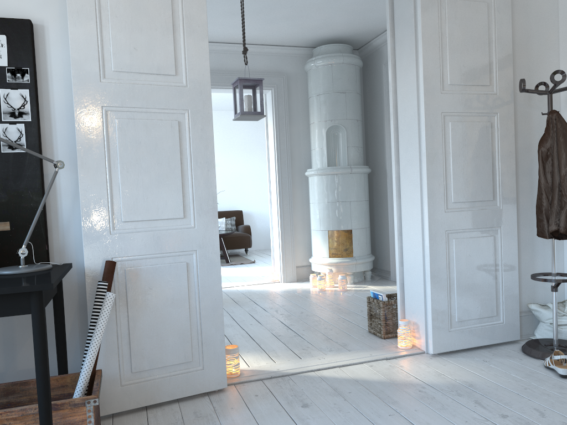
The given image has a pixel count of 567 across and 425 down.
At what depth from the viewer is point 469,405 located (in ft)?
7.59

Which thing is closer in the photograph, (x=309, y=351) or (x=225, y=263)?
(x=309, y=351)

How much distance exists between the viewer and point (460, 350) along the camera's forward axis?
312cm

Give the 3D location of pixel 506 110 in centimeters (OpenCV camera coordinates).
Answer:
(142, -71, 311)

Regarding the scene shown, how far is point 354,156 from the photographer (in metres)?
5.60

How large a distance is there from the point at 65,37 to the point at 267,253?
7020mm

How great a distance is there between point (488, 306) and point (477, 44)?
164 centimetres

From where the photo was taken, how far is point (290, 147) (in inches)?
234

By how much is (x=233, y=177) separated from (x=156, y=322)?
7479 mm

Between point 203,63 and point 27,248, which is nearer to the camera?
point 27,248

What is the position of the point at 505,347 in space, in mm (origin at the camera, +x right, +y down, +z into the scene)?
(1416, 801, 3127)

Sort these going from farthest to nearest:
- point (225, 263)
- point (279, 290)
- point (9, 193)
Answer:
point (225, 263), point (279, 290), point (9, 193)

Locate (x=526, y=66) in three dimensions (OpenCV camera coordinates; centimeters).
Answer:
(161, -103, 326)

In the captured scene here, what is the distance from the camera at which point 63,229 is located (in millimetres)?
2416

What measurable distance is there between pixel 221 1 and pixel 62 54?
2.39m

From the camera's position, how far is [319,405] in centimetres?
239

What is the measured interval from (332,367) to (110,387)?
125 centimetres

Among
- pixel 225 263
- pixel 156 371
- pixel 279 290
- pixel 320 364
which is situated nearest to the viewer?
pixel 156 371

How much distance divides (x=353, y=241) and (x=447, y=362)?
2.73 m

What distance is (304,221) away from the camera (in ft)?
19.8

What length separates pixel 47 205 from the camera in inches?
94.1

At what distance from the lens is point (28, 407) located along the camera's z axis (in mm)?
1831
